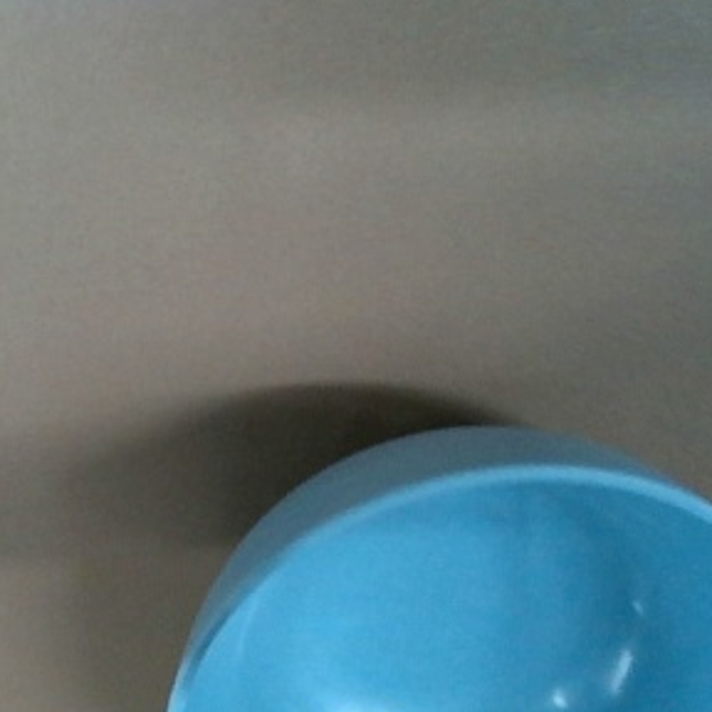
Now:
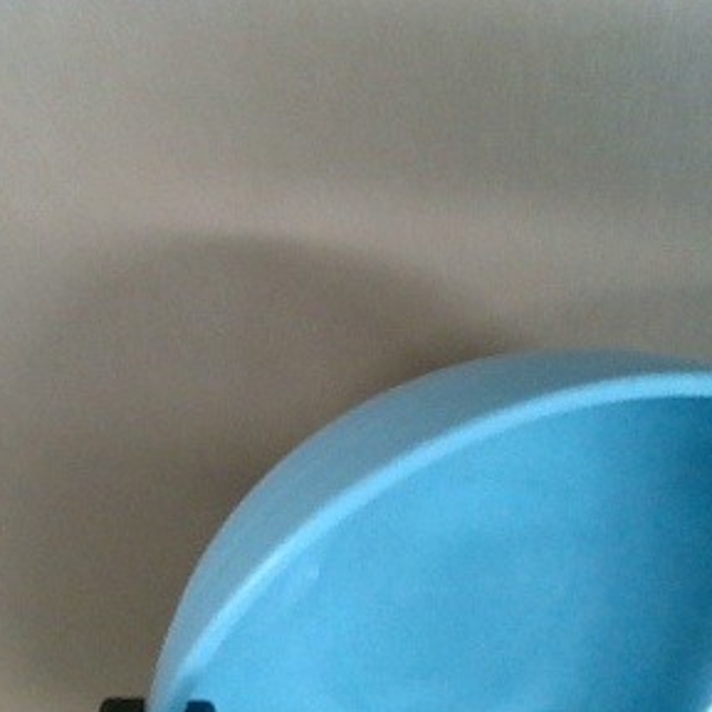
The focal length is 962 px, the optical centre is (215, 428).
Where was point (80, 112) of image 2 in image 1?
out of view
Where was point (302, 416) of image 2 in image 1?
[312, 269]
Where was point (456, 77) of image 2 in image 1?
out of view
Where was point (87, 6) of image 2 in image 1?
out of view
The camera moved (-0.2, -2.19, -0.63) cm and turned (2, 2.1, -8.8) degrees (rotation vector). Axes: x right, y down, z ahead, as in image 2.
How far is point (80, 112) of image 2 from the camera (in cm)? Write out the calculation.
Match in image 1: out of view, so can't triangulate
Depth by eye ≈ 19.2 cm
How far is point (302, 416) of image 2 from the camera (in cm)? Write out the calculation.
Match in image 1: (312, 269)
Lens distortion: small
Without the rotation = (312, 269) rotated by (-2, -2.1, 8.8) degrees = (297, 318)
Parallax in y = 318 - 416 = -98 px
Pixels from centre = 318 - 428 = -110 px
Depth = (focal length × move down - pixels from centre × move ahead) / parallax = (962 × (-2.19) - (-110) × (-0.63)) / (-98) = (-2106.78 - 69.3) / (-98) = -2176.08 / (-98) = 22.2 cm
